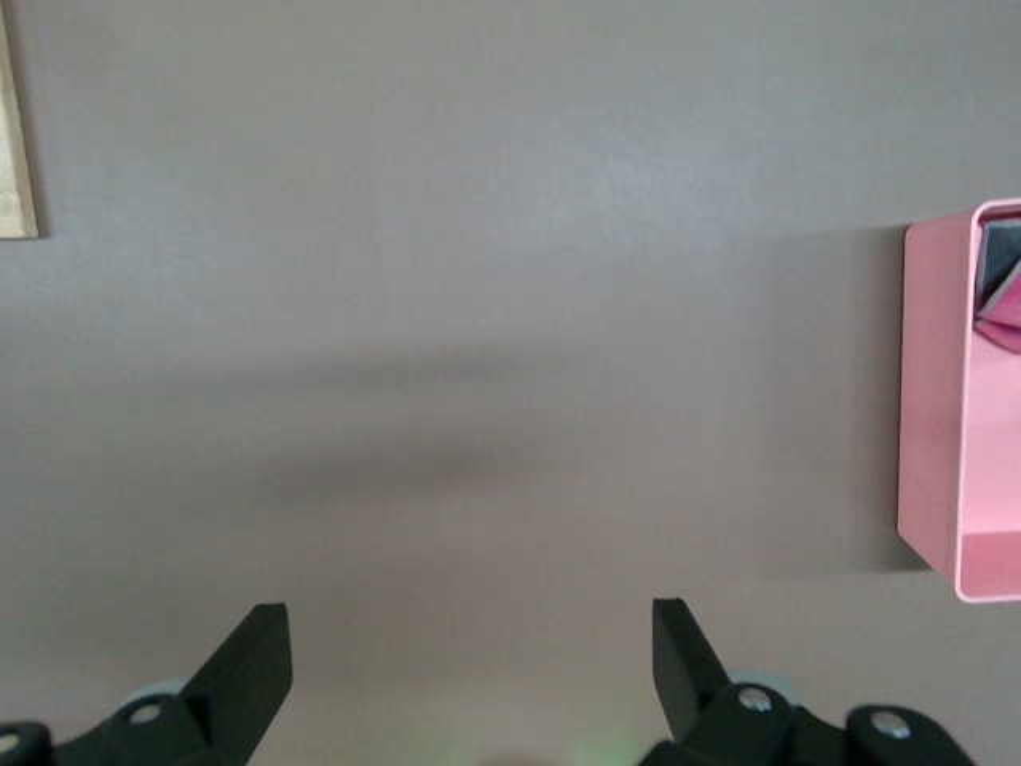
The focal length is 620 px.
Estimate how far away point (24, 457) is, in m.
0.629
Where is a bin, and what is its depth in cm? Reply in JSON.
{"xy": [932, 399], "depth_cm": 52.4}
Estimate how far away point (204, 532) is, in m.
0.637
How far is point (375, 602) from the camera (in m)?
0.644
